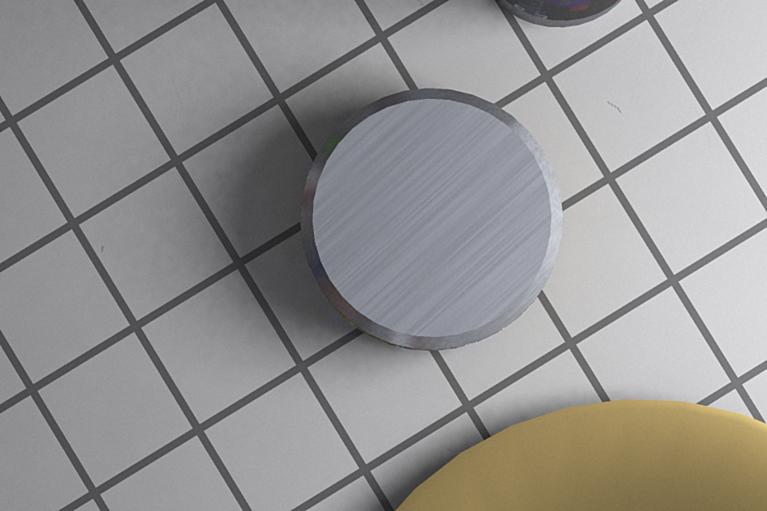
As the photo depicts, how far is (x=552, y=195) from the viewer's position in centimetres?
71.9

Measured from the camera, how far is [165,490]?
0.746m

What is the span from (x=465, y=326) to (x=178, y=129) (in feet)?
0.399

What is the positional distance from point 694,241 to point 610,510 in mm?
95

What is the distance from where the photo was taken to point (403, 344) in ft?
2.355

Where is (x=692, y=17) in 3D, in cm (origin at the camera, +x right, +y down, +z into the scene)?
(10.5, -8.1, 75.6)

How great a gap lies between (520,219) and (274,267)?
0.292 ft

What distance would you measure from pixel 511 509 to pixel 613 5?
0.562 ft

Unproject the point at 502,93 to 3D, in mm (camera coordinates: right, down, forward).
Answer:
(40, -55, 754)

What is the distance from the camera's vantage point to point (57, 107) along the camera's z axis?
2.470 ft

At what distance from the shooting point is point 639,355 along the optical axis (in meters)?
0.750

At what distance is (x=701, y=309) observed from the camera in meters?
0.751

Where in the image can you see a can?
[431,219]

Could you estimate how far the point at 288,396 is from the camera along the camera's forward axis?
0.748 metres

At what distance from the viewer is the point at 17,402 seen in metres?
0.747
